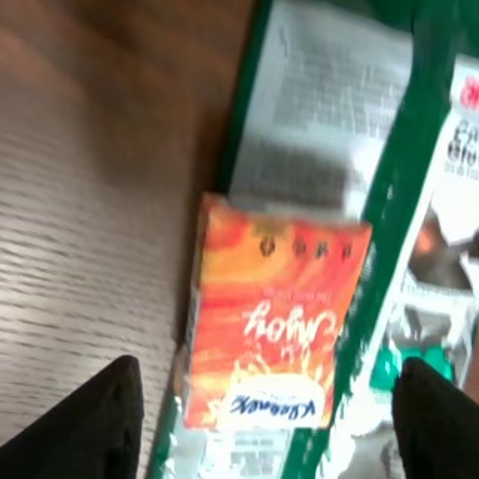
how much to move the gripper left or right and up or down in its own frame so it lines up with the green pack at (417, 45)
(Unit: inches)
right: 2.1 in / up: 2.0 in

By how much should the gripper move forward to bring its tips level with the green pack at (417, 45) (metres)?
0.105 m

